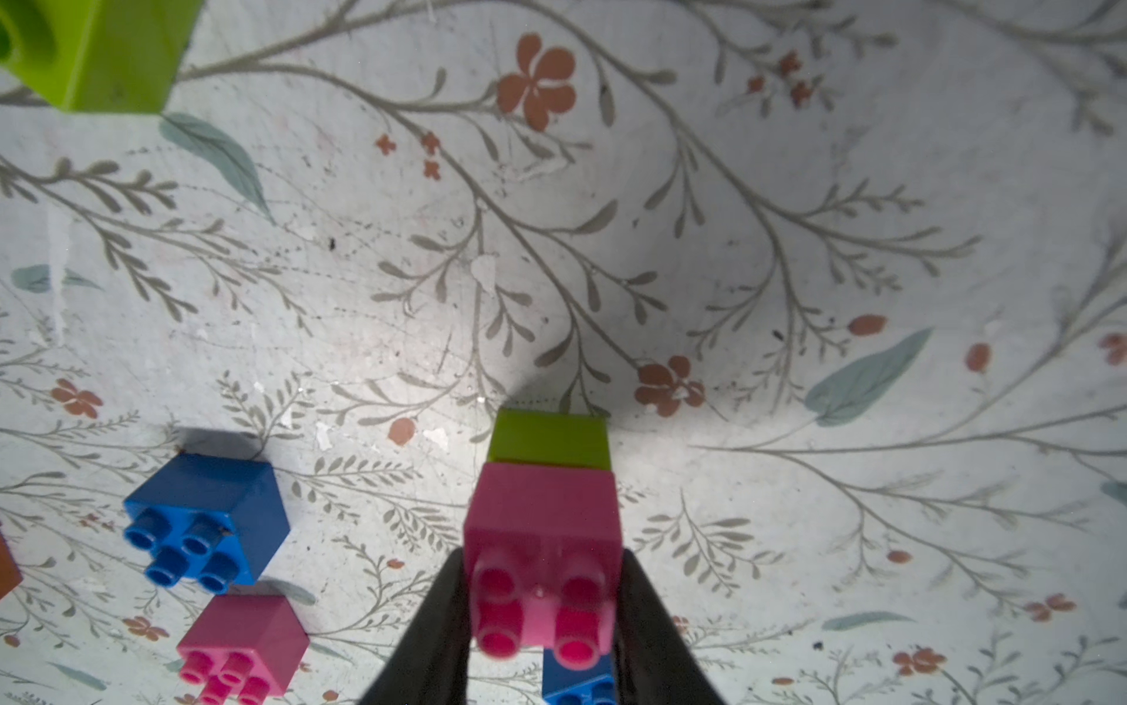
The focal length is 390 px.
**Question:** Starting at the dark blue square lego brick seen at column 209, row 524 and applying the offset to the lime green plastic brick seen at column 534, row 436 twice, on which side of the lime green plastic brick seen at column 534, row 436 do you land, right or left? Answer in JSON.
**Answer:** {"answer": "right"}

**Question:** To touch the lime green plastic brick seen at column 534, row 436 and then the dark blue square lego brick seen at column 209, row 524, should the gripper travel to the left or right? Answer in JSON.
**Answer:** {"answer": "left"}

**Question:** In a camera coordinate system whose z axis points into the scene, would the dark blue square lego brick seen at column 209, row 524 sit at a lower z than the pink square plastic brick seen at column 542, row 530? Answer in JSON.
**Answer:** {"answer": "no"}

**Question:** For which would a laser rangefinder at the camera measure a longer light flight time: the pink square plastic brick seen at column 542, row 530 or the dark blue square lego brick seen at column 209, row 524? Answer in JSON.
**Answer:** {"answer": "the dark blue square lego brick"}

